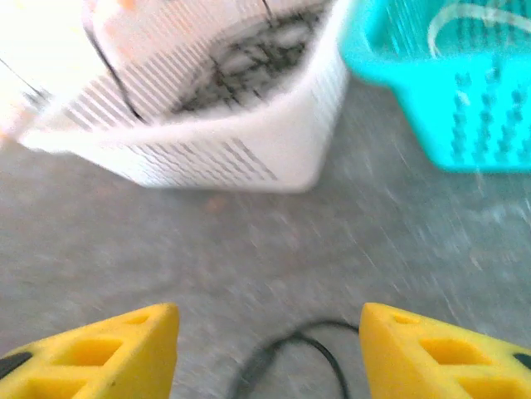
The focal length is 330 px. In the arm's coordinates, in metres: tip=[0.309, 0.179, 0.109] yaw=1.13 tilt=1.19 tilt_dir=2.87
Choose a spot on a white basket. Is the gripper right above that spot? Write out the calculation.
White basket: pixel (270, 147)
Where the gripper would land: (348, 382)
Gap right in the image ≈ -0.011 m
Gap up in the image ≈ 0.105 m
Image right, in the arm's axes = (cos(yaw), sin(yaw)) = (cos(1.13), sin(1.13)) = (0.427, 0.904)
Image up, in the arm's axes = (-sin(yaw), cos(yaw)) = (-0.904, 0.427)
Move = gap right · image right + gap up · image up = -0.011 · (0.427, 0.904) + 0.105 · (-0.904, 0.427) = (-0.100, 0.035) m
Goal = tip + move = (0.309, 0.179) + (-0.100, 0.035) = (0.209, 0.214) m
Length of the move = √((-0.100)² + 0.035²) = 0.106 m
Lined up (within 0.02 m)? 0.106 ≥ 0.02, so no
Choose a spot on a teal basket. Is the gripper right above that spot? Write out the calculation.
Teal basket: pixel (452, 58)
Where the gripper would land: (348, 382)
Gap right in the image ≈ 0.076 m
Gap up in the image ≈ 0.080 m
Image right, in the arm's axes = (cos(yaw), sin(yaw)) = (cos(1.13), sin(1.13)) = (0.427, 0.904)
Image up, in the arm's axes = (-sin(yaw), cos(yaw)) = (-0.904, 0.427)
Move = gap right · image right + gap up · image up = 0.076 · (0.427, 0.904) + 0.080 · (-0.904, 0.427) = (-0.040, 0.103) m
Goal = tip + move = (0.309, 0.179) + (-0.040, 0.103) = (0.269, 0.282) m
Length of the move = √((-0.040)² + 0.103²) = 0.110 m
Lined up (within 0.02 m)? 0.110 ≥ 0.02, so no
